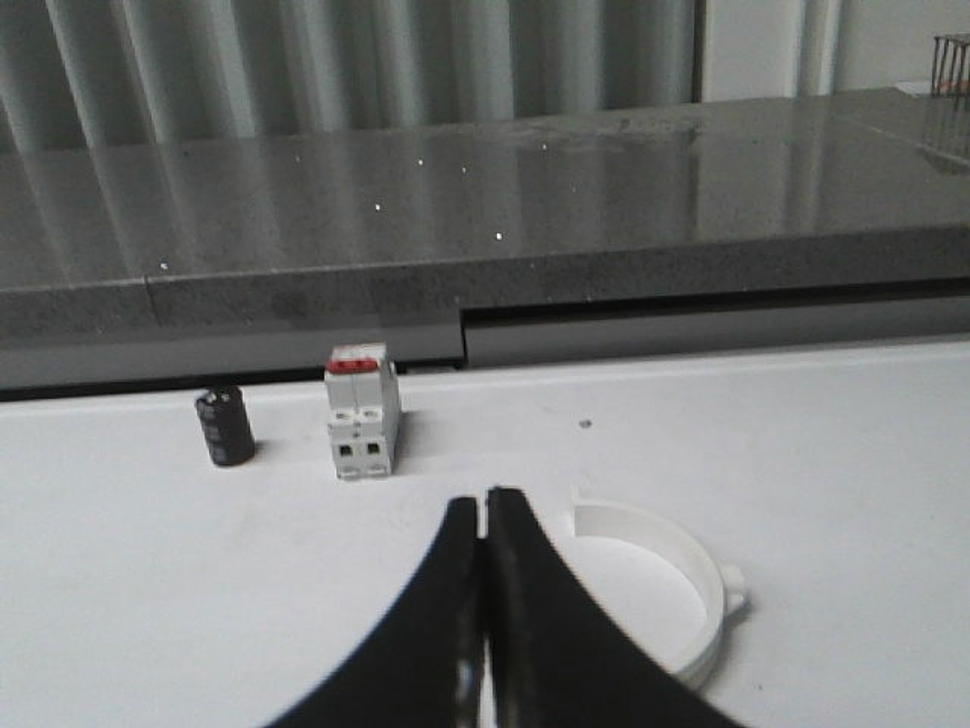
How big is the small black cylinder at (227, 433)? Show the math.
Actual size ~ 5.2 cm
Endpoints: (215, 389), (236, 463)
Apparent size = sqrt((236 - 215)**2 + (463 - 389)**2) = 77 px
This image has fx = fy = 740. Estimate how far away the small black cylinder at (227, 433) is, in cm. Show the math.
Distance = focal length * actual size / apparent size = 740 * 5.2 / 77 = 50.0 cm
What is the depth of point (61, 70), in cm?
105.5
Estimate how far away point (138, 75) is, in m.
1.048
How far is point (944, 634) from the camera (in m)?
0.338
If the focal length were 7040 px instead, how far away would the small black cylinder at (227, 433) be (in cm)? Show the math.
Distance = focal length * actual size / apparent size = 7040 * 5.2 / 77 = 475.4 cm
